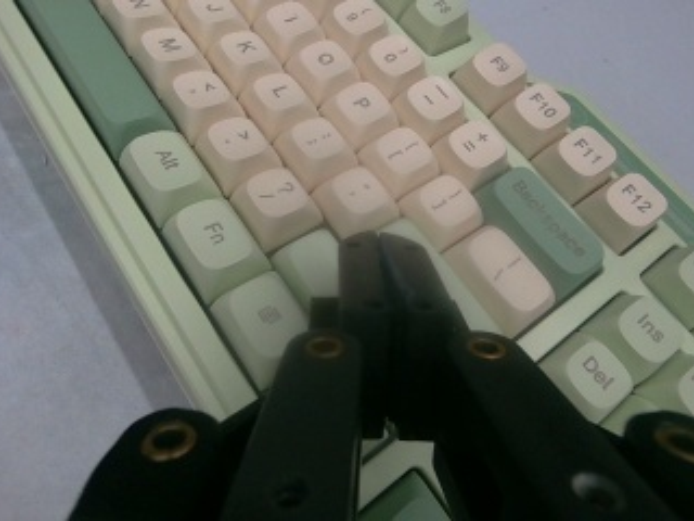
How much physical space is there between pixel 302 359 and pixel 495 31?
8.30 inches

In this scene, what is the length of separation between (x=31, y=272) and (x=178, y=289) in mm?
47

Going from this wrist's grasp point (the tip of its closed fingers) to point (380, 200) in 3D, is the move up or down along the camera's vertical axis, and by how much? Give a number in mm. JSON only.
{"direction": "up", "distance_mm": 22}

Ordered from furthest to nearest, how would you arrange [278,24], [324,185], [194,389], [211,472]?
[278,24] → [324,185] → [194,389] → [211,472]

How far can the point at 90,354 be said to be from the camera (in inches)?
4.58

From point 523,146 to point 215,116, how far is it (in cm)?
8.9

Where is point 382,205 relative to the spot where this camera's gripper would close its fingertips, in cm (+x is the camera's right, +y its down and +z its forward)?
(0.2, -2.1, 0.8)

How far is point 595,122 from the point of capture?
154 mm

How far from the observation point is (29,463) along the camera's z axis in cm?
10.3

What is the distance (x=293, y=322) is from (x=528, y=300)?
57 mm

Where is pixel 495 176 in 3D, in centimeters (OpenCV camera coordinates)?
(4.2, -2.3, 13.3)

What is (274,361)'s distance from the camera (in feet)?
0.32

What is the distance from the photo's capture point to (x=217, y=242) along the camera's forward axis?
10.7 centimetres

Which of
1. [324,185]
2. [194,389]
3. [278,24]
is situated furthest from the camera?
[278,24]

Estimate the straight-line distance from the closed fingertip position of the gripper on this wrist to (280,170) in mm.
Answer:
38

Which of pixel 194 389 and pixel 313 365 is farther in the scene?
pixel 194 389

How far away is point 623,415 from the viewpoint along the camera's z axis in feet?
0.37

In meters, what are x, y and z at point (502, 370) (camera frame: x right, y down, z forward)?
(0.022, 0.015, 0.066)

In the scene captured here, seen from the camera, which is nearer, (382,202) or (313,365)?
(313,365)

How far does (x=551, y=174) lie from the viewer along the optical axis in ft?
0.45

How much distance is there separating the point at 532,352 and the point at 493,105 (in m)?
0.08

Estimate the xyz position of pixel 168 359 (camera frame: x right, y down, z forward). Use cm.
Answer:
(-4.2, 2.3, 10.9)

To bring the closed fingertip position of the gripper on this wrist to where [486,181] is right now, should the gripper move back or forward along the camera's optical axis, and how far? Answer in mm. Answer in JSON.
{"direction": "forward", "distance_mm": 19}

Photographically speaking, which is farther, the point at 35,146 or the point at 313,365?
the point at 35,146

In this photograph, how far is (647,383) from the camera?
11.6 cm

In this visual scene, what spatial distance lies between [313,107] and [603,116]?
0.10m

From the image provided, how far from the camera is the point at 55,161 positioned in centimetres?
12.6
